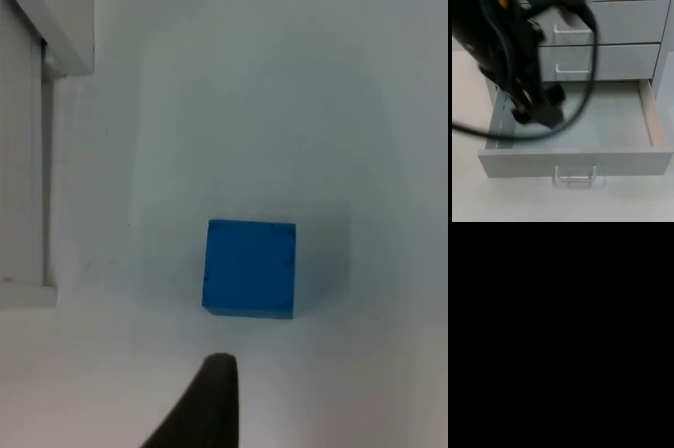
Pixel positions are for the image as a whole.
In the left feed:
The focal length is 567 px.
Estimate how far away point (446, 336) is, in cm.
34.6
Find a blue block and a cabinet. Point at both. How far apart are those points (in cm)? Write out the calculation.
Blue block: at (249, 269), depth ≈ 31.2 cm
Cabinet: at (20, 187), depth ≈ 34.2 cm
Gap across the image ≈ 14.5 cm
Depth gap = 34.2 - 31.2 = 3.0 cm
Total distance = √(gap across the image² + depth gap²) = √(14.5² + 3.0²) = 14.8 cm
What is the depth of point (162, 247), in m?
0.371
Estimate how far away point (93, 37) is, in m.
0.415
